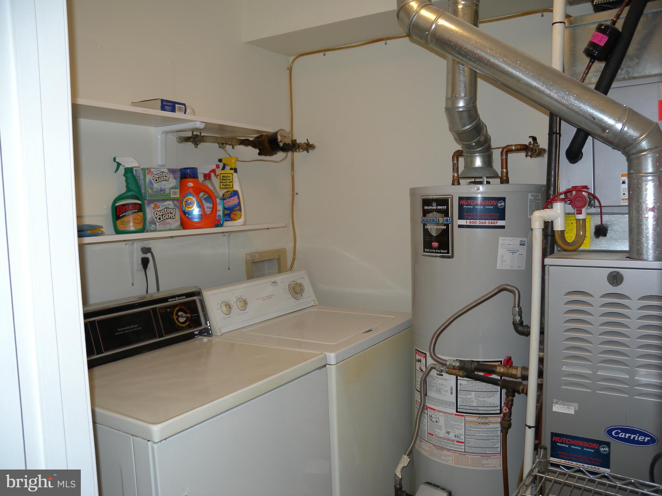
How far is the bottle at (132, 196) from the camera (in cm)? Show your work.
Edge pixels: (125, 157), (129, 233)
Physical span ≈ 26.0 cm
Span in pixels = √((129 - 125)² + (233 - 157)²) = 76 px
Focal length ≈ 540 px
Distance = focal length × physical span / span in pixels = 540 × 26.0 / 76 = 184.7 cm
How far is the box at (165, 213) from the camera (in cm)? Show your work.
Edge pixels: (146, 215), (179, 215)
Physical span ≈ 12.1 cm
Span in pixels = 179 - 146 = 33 px
Distance = focal length × physical span / span in pixels = 540 × 12.1 / 33 = 198.0 cm
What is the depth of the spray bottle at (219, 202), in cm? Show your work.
Edge pixels: (207, 171), (221, 226)
Physical span ≈ 24.1 cm
Span in pixels = √((221 - 207)² + (226 - 171)²) = 57 px
Distance = focal length × physical span / span in pixels = 540 × 24.1 / 57 = 228.3 cm
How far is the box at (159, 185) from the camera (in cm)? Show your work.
Edge pixels: (135, 176), (179, 176)
Physical span ≈ 15.8 cm
Span in pixels = 179 - 135 = 44 px
Distance = focal length × physical span / span in pixels = 540 × 15.8 / 44 = 193.9 cm
